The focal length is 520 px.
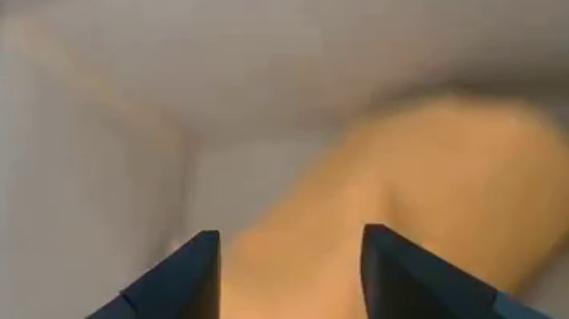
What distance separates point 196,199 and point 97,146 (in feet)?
0.320

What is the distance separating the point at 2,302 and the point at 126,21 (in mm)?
160

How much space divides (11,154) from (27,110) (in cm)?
2.7

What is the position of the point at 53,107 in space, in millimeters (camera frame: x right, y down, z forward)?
(-134, -30, 289)

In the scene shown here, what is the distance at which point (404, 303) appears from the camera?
86 mm

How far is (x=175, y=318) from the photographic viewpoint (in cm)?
6.5

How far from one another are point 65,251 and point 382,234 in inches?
9.51

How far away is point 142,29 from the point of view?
27.1cm

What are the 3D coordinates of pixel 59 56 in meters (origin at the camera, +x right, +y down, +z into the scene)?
(-0.131, -0.060, 0.291)

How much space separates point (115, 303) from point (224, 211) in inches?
12.30

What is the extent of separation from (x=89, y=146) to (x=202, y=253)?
0.818 feet

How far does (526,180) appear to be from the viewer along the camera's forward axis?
257 mm

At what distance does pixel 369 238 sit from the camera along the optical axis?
104mm

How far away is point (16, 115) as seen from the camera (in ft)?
0.880

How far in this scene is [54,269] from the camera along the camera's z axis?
28.3 cm

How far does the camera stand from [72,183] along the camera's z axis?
11.82 inches

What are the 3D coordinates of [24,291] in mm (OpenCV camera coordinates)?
(-140, 71, 265)

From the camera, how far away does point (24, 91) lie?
273mm
